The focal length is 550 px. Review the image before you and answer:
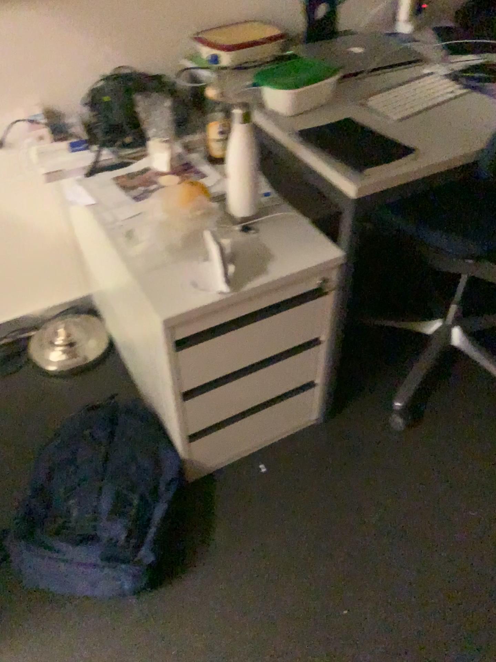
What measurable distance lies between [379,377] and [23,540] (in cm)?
109

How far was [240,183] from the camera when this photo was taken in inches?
48.1

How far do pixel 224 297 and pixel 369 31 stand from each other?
1.19 meters

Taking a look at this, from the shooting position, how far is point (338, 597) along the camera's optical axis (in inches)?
49.2

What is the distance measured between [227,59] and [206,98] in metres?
0.11

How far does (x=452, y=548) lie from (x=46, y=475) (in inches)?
39.6

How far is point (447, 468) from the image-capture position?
148 cm

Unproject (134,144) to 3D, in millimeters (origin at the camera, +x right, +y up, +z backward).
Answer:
(-293, 465, -1436)

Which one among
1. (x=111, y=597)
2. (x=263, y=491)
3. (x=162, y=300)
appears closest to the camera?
(x=162, y=300)

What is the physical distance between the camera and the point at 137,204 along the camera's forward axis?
1.30 m

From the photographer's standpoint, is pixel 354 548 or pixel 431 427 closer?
pixel 354 548

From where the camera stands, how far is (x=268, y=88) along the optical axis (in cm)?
135

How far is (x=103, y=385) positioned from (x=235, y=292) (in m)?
0.80

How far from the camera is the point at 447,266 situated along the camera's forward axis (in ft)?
5.41

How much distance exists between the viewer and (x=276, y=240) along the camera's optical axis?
120cm

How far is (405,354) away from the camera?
179 cm

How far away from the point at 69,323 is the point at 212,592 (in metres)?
1.00

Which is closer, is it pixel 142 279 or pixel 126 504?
pixel 142 279

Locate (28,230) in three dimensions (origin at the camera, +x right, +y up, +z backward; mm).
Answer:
(-659, 283, -1666)

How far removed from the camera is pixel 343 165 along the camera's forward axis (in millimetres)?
1148

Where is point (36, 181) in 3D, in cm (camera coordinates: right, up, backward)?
(-60, 41, -157)

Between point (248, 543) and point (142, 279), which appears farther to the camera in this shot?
point (248, 543)

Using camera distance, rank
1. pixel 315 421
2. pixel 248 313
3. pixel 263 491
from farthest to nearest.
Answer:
1. pixel 315 421
2. pixel 263 491
3. pixel 248 313
